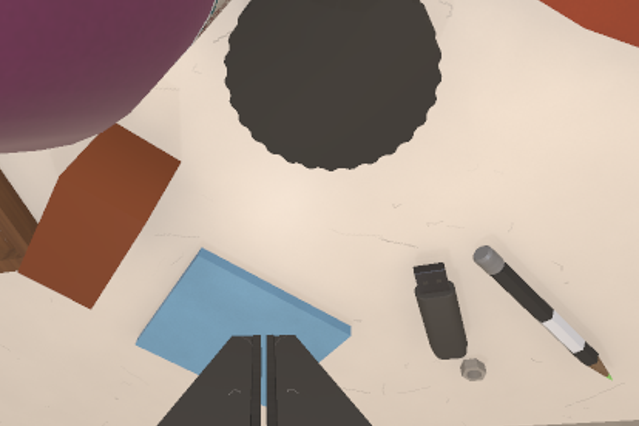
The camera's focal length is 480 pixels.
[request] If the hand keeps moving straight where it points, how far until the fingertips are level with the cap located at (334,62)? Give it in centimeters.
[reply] 5.4 cm
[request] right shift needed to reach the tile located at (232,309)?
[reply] no
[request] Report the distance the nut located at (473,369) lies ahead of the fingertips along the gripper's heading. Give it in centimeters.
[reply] 8.5 cm
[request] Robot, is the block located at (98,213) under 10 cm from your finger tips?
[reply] yes
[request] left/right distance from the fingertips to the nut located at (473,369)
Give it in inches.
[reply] right 3.8 in
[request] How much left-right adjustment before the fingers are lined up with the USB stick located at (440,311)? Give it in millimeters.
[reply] right 72 mm
